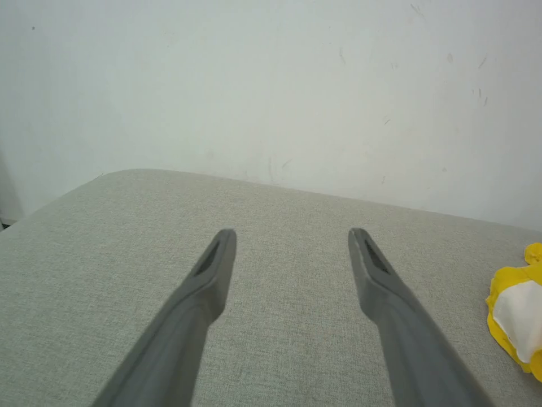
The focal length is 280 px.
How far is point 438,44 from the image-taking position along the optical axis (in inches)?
18.28

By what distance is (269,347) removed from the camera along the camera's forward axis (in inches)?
8.56

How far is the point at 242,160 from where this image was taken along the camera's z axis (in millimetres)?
654

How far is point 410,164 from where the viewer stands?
57.9 cm

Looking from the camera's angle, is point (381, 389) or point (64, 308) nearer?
point (381, 389)

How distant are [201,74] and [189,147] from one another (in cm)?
16.5

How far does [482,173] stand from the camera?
1.822ft

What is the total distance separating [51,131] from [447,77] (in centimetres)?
89.7

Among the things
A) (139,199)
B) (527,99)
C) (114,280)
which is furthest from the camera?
(527,99)

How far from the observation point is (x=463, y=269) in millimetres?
304

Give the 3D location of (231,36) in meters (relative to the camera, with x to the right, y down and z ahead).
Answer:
(-0.076, -0.320, 0.531)

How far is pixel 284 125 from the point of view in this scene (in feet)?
1.949

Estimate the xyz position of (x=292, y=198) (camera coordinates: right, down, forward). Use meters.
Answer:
(0.034, -0.008, 0.445)

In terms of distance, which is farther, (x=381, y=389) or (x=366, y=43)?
(x=366, y=43)

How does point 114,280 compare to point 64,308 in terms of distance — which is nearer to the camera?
point 64,308

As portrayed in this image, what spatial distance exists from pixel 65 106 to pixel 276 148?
498mm

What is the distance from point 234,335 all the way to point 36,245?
0.254m

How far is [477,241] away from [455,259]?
0.085 m

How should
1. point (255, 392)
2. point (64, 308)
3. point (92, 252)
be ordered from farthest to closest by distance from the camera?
point (92, 252) > point (64, 308) > point (255, 392)

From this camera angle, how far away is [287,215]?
1.282 ft

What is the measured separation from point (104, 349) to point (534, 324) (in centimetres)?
33.0

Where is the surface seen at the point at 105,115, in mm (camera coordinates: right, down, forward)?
(-374, -202, 663)

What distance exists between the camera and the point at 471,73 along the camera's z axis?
0.473 m
